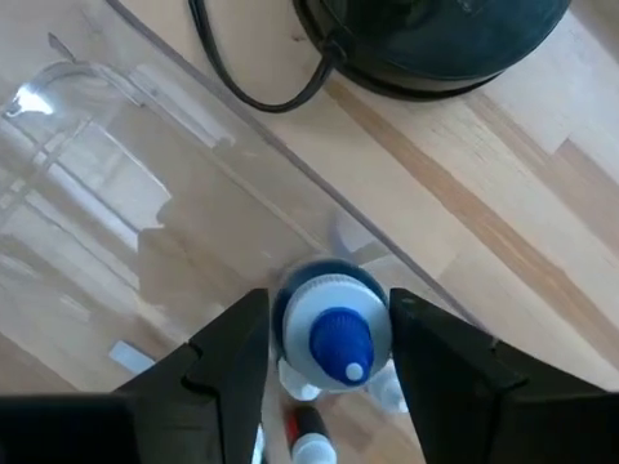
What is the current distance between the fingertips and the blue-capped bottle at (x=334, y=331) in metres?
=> Distance is 0.020 metres.
